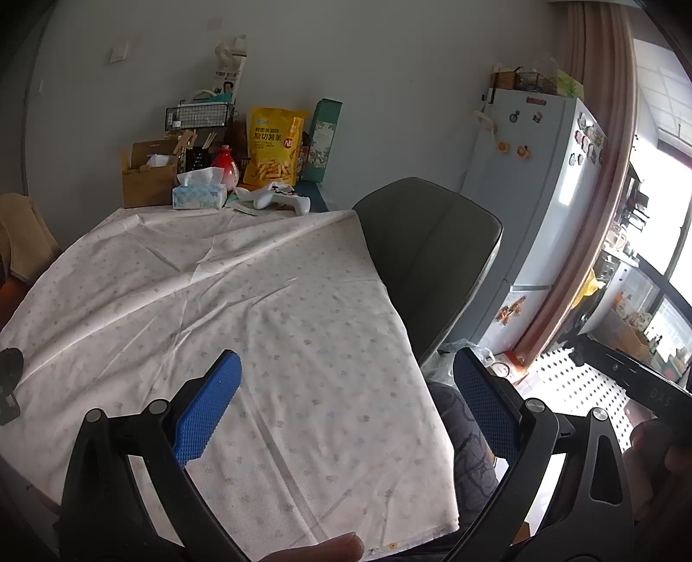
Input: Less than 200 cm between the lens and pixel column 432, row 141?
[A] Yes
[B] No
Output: A
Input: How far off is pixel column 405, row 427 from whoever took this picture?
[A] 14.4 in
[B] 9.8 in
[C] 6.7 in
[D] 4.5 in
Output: B
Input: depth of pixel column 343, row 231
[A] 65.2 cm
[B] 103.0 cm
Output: A
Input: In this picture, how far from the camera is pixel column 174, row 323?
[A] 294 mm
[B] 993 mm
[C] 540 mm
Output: A
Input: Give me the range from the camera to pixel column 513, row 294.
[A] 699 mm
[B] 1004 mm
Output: B
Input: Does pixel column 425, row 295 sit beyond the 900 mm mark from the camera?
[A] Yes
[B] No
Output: B
